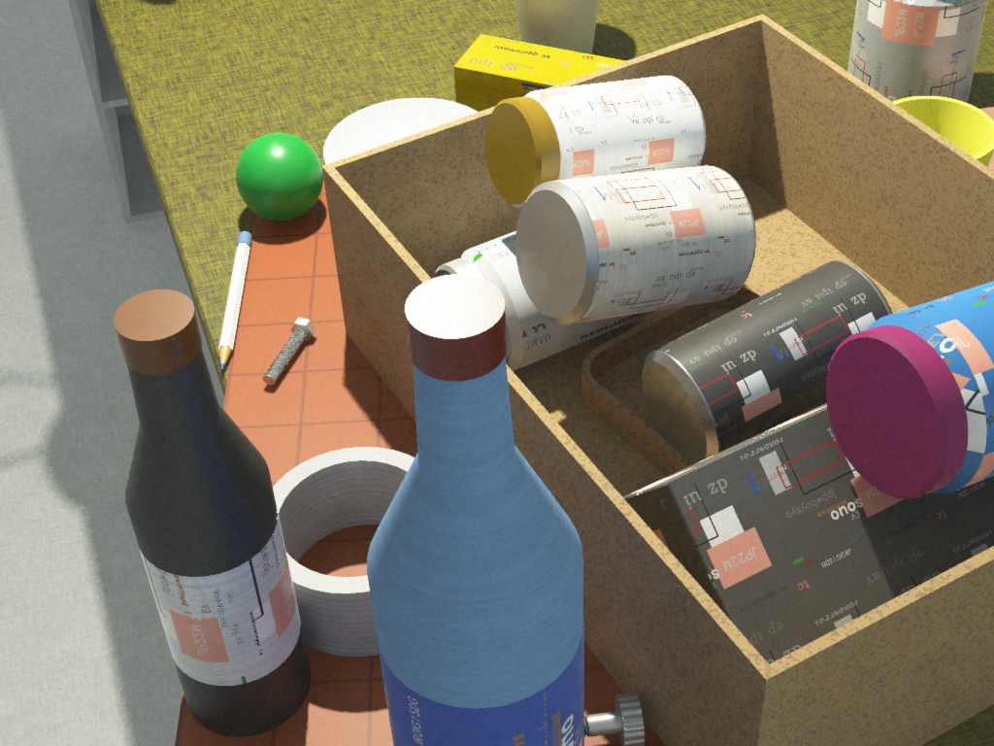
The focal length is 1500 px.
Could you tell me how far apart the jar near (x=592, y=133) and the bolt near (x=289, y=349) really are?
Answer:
22.4 cm
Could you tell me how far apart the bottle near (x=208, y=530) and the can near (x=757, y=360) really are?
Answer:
29.4 cm
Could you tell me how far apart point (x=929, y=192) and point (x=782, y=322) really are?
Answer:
14.7 cm
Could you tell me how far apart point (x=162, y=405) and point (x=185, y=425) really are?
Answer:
1.4 cm
